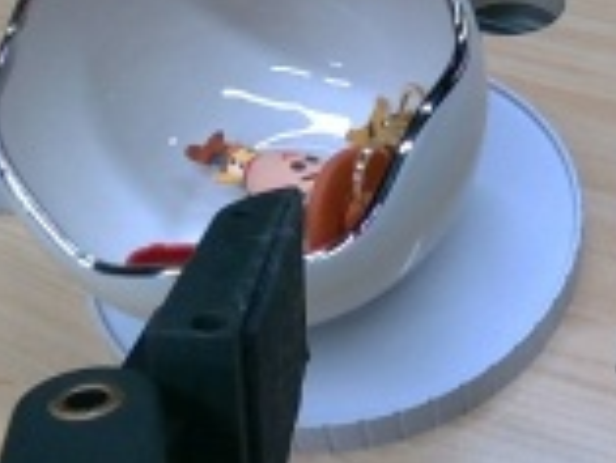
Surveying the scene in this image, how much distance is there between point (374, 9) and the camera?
0.266 meters

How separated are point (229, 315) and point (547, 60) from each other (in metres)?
0.297

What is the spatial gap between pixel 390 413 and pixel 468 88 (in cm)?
9.2

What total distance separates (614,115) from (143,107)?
174 mm

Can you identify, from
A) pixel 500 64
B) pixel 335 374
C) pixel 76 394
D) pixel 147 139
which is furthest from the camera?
pixel 500 64

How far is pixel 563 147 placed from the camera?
0.290 m

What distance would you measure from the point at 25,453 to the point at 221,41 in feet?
0.801

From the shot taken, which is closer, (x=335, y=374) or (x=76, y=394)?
(x=76, y=394)

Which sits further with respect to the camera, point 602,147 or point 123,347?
point 602,147

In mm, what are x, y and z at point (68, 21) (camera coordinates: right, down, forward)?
(-70, -63, 263)

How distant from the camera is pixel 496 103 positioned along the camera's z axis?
31.4cm

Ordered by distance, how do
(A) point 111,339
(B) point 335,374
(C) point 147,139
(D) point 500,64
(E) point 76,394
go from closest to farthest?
(E) point 76,394, (B) point 335,374, (A) point 111,339, (C) point 147,139, (D) point 500,64

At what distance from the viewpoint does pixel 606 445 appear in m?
0.233

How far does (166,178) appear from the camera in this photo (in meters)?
0.289

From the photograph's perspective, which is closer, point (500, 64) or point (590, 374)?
point (590, 374)

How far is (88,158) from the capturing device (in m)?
0.278

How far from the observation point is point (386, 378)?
243 millimetres

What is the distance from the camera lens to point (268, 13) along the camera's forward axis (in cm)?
28.8

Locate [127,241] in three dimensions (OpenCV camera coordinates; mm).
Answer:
(-55, 3, 274)

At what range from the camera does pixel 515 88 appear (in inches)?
13.26

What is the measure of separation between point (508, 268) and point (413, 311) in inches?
1.31

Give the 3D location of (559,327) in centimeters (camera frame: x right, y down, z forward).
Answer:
(7.9, 3.0, 26.0)

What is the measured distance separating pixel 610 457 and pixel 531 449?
0.022 metres
